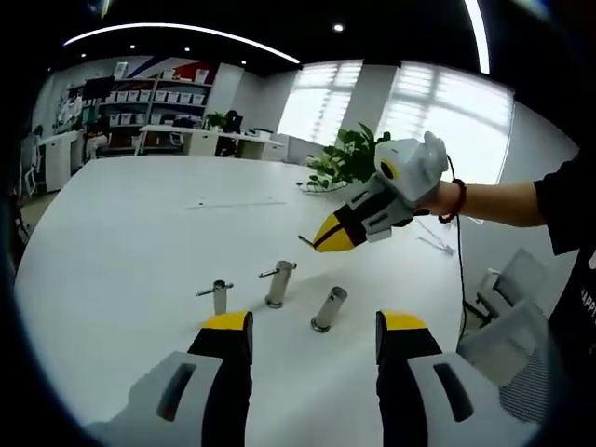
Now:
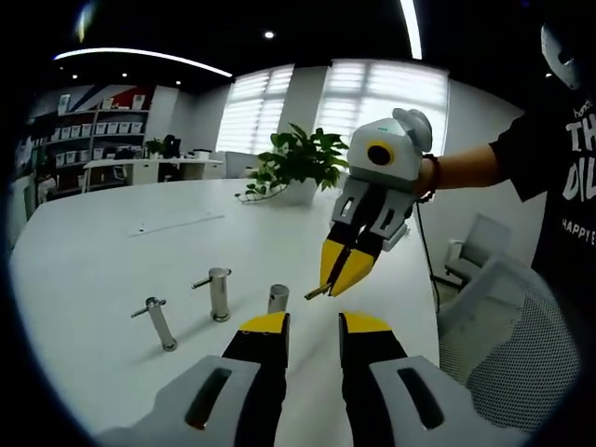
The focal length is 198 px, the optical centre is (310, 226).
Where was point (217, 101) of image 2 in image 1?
[283, 85]
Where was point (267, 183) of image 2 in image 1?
[329, 177]
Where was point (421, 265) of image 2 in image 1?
[458, 290]
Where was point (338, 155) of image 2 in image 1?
hidden
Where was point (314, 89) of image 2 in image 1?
[382, 88]
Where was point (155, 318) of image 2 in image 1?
[217, 299]
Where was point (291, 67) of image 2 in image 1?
[359, 62]
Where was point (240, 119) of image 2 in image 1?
[305, 106]
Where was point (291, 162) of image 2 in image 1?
[356, 161]
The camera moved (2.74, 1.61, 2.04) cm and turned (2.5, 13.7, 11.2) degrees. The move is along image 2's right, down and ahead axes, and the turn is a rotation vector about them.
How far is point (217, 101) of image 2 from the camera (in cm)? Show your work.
Match in image 1: (283, 85)
Lens distortion: too large to triangulate
Depth by eye ≈ 380.4 cm
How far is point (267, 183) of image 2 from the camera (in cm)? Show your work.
Match in image 1: (329, 177)
Lens distortion: small
With the camera's turn undone = (329, 177) rotated by (-2.5, -13.7, -11.2) degrees = (273, 187)
Parallax in x = 273 − 267 = 6 px, too small to triangulate
Depth by eye ≈ 81.8 cm
